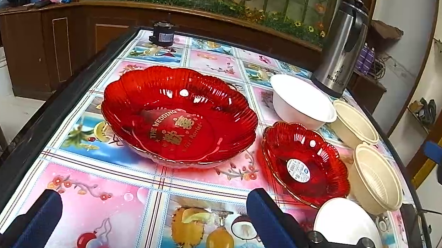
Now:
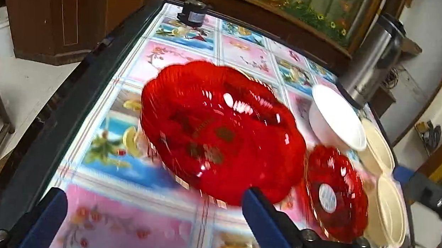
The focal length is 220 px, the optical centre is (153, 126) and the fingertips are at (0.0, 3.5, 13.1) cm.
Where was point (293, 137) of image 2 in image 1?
[246, 116]
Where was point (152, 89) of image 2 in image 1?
[115, 90]
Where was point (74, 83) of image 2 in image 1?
[57, 96]
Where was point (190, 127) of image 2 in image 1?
[151, 119]
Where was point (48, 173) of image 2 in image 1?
[32, 156]
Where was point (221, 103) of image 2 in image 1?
[178, 98]
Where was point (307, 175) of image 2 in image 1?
[269, 149]
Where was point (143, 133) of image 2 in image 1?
[109, 125]
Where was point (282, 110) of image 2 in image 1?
[236, 96]
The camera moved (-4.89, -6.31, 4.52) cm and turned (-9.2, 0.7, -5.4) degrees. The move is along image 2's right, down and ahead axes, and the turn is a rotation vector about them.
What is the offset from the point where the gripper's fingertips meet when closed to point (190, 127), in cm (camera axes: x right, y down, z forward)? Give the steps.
In image 1: (151, 119)
Lens distortion: small
Without the rotation = (151, 119) rotated by (9.2, -0.7, 5.4) degrees = (151, 83)
Shift in y = 83 - 127 = -44 px
Pixels from centre = 83 - 126 = -43 px
Depth = (focal length * move down - pixels from centre * move ahead) / shift = (220 * (-6.31) - (-43) * 4.52) / (-44) = (-1388.2 - (-194.36)) / (-44) = -1193.84 / (-44) = 27.1 cm
Right of the camera = (x - centre x) * depth / focal length = (190 - 153) * 27.1 / 220 = 4.6 cm
Down from the camera = (y - centre y) * depth / focal length = (127 - 126) * 27.1 / 220 = 0.1 cm
From the fingertips = (right, down, depth) - fingertips = (4.6, 0.1, 27.1) - (0.0, 3.5, 13.1) = (4.6, -3.4, 14.0) cm
If I closed now, would that point be between the fingertips? no
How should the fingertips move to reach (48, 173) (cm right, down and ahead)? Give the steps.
In image 1: (32, 156)
Lens distortion: noticeable, but triangulation still works here
Without the rotation = (32, 156) rotated by (9.2, -0.7, 5.4) degrees = (28, 109)
Shift in y = 109 - 173 = -64 px
Pixels from centre = 109 - 126 = -17 px
Depth = (focal length * move down - pixels from centre * move ahead) / shift = (220 * (-6.31) - (-17) * 4.52) / (-64) = (-1388.2 - (-76.84)) / (-64) = -1311.36 / (-64) = 20.5 cm
Right of the camera ~ -11.0 cm
Down from the camera ~ 4.9 cm
From the fingertips = (right, down, depth) - fingertips = (-11.0, 4.9, 20.5) - (0.0, 3.5, 13.1) = (-11.0, 1.4, 7.4) cm
If I closed now, would that point be between the fingertips? no
